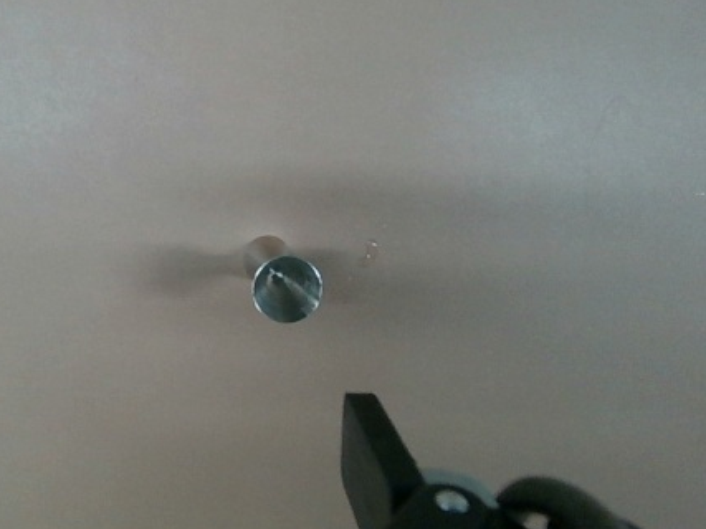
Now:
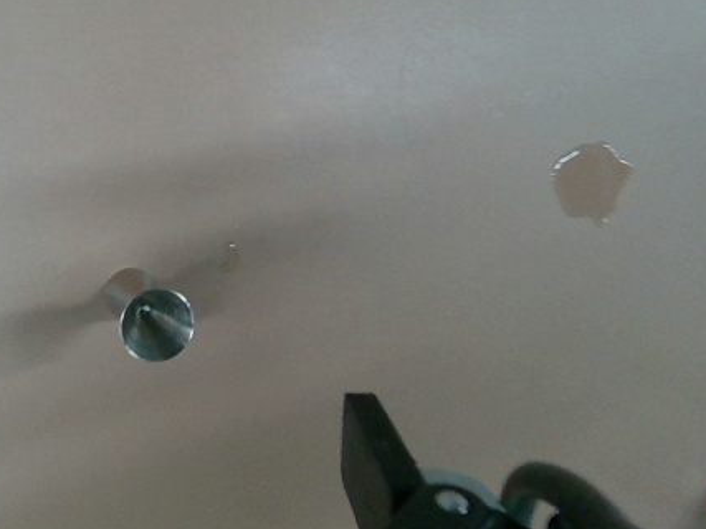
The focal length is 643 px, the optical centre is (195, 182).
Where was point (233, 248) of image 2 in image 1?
[374, 247]
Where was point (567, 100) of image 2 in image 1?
out of view
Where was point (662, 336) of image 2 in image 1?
out of view
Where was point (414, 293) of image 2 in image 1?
[546, 347]
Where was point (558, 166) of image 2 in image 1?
out of view
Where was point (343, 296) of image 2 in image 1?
[470, 326]
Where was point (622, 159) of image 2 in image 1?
out of view
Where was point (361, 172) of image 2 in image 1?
[525, 211]
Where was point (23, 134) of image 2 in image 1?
[212, 90]
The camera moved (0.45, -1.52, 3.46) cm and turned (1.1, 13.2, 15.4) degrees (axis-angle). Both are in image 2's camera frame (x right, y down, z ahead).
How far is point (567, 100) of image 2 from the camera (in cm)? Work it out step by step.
Match in image 1: out of view, so can't triangulate
Depth: about 63.3 cm
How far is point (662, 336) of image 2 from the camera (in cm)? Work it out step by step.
Match in image 1: out of view, so can't triangulate
Depth: about 66.8 cm
